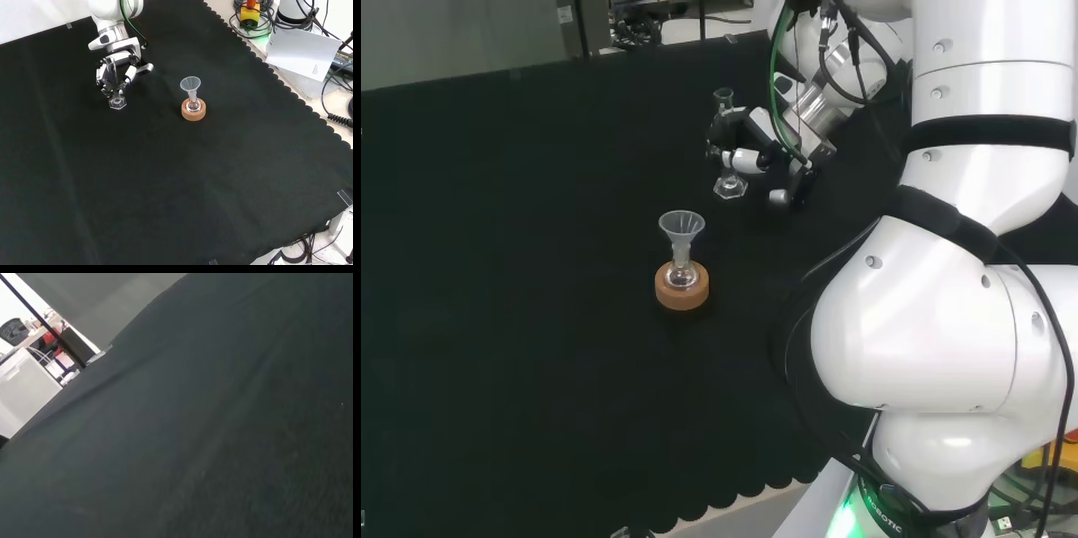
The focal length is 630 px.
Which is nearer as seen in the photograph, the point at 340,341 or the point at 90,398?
the point at 340,341

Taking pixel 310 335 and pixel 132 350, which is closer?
pixel 310 335

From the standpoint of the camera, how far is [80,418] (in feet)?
1.727

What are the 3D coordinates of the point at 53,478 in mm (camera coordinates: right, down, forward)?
(-79, 47, 416)

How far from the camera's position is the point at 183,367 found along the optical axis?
416mm

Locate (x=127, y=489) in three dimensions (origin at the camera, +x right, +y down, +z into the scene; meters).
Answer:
(-0.022, 0.038, 0.288)

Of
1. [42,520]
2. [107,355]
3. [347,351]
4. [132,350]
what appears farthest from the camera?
[107,355]

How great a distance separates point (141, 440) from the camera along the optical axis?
34.0cm

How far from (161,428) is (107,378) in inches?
11.27

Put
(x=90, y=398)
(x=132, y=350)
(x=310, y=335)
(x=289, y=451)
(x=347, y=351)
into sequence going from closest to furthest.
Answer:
(x=289, y=451), (x=347, y=351), (x=310, y=335), (x=90, y=398), (x=132, y=350)

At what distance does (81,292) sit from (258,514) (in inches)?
88.24

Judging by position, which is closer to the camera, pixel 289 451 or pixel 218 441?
pixel 289 451

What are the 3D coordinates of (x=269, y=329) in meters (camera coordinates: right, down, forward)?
(0.051, -0.042, 0.343)

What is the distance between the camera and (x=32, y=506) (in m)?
0.391

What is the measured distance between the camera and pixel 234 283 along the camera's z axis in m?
0.549

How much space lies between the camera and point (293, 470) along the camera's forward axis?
190 mm

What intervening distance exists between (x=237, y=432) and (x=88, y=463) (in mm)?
155

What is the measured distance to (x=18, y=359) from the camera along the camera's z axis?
111.75 inches

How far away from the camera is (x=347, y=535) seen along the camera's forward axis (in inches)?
5.72

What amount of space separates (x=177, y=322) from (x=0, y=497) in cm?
22.6

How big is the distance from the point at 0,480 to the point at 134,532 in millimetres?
338

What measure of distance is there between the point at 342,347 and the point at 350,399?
4.8 cm

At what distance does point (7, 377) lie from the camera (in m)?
2.758
